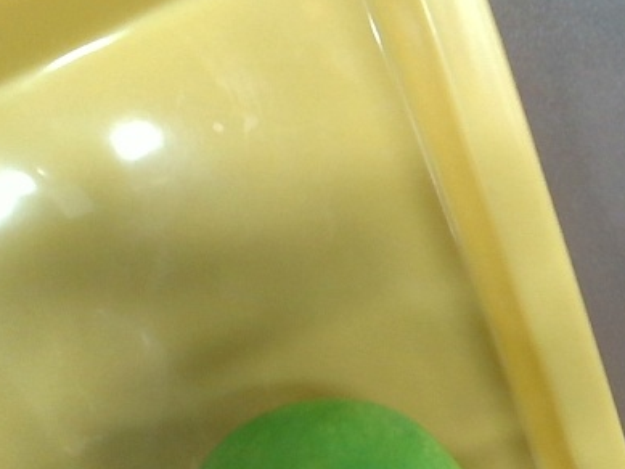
Operator: In terms of distance to the camera, which is greater: point column 161, row 432 or point column 548, row 407?
Robot: point column 161, row 432
Operator: Give me the range from the camera to point column 264, row 190. (in m) Leave out the unit.
Robot: 0.174
Operator: I'd like to know the distance between point column 84, row 137 and point column 161, row 432. (in m) Leave out the unit.
Robot: 0.093
Operator: Say the depth of point column 84, row 137. (in m) Leave out the unit.
Robot: 0.180
Operator: Check whether point column 77, row 296 lies at a greater depth than point column 469, row 76.
Robot: yep
Operator: Is point column 563, row 273 less than 0.066 metres out from the lens?
Robot: nope
Operator: If I drew a straight line from point column 563, row 273 to point column 469, row 76, how long would it be, in m? Leave out the unit.
Robot: 0.049
